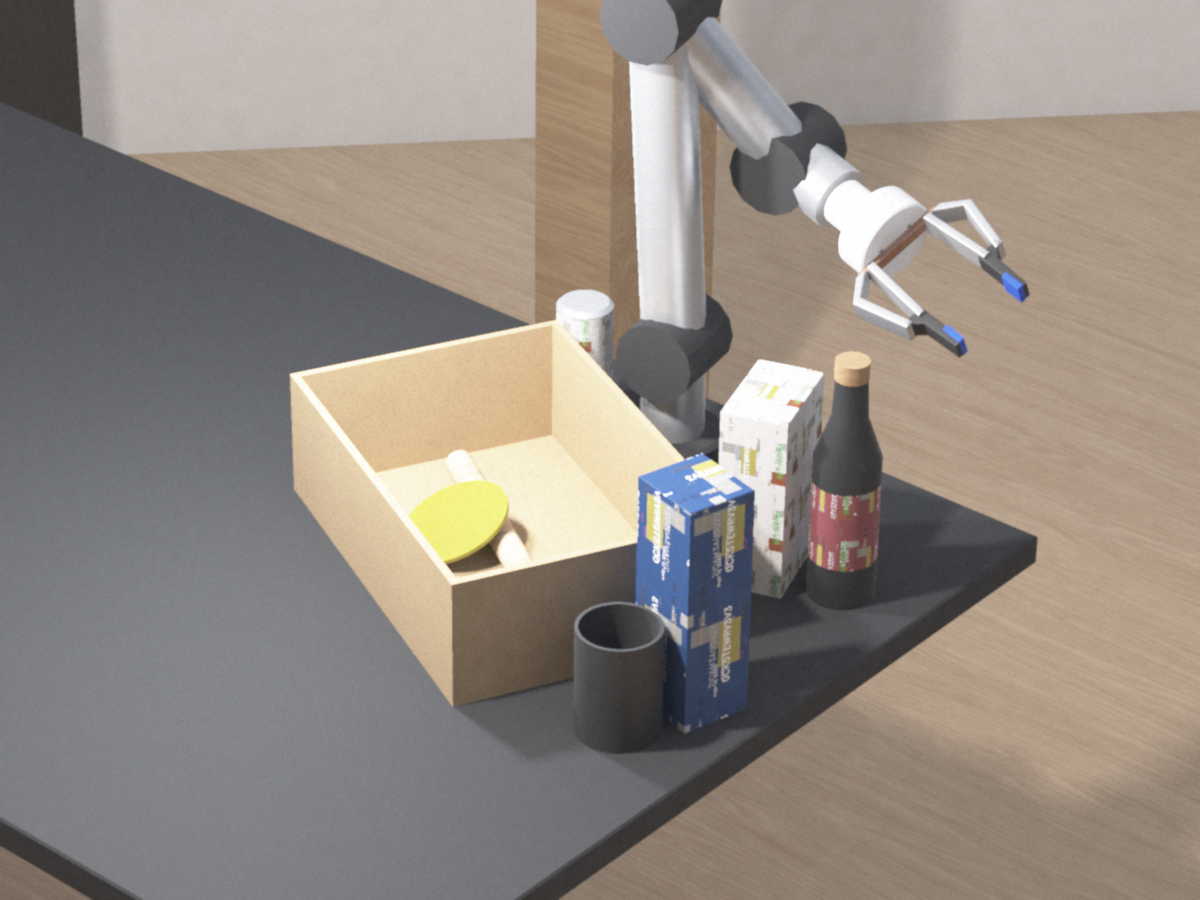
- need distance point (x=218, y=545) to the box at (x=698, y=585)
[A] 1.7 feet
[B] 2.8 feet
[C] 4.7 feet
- [A]
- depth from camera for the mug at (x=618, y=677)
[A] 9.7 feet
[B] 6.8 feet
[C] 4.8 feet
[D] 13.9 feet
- [A]
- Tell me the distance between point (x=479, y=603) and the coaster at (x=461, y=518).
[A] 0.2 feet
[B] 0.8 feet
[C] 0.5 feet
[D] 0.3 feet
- [B]
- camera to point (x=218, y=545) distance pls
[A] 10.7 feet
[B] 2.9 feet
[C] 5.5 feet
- [A]
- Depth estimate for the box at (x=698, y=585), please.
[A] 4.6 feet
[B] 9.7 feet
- [B]
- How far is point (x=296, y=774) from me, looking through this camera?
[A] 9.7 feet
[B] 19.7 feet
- [A]
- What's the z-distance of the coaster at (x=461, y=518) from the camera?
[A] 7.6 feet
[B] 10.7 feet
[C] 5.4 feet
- [B]
